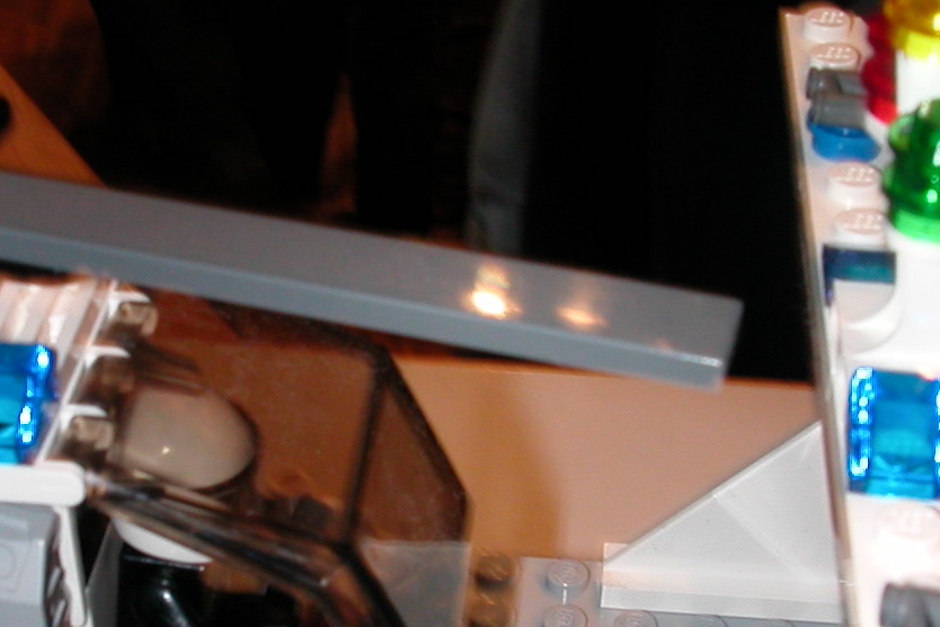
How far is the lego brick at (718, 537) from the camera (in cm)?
21.5
